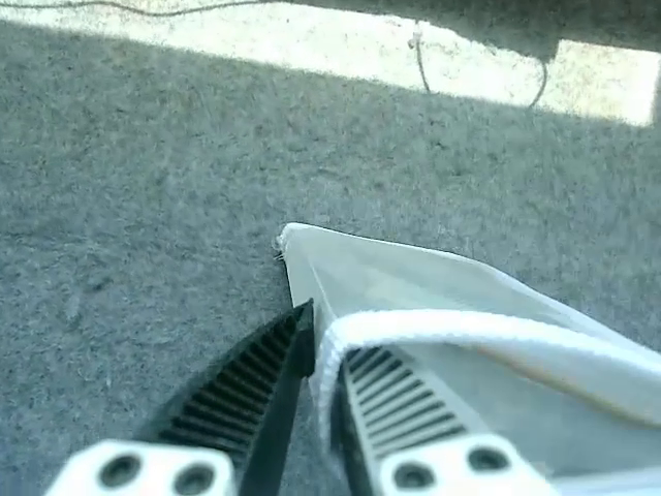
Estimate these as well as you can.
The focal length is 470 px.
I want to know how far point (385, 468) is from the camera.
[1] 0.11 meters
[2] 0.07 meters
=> 2
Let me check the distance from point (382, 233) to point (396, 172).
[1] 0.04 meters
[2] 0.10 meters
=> 1
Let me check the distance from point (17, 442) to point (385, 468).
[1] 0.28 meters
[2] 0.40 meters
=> 1
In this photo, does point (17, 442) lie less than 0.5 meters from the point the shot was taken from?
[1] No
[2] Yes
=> 2
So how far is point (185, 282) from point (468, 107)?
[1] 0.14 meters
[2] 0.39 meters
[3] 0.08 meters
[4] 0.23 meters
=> 4
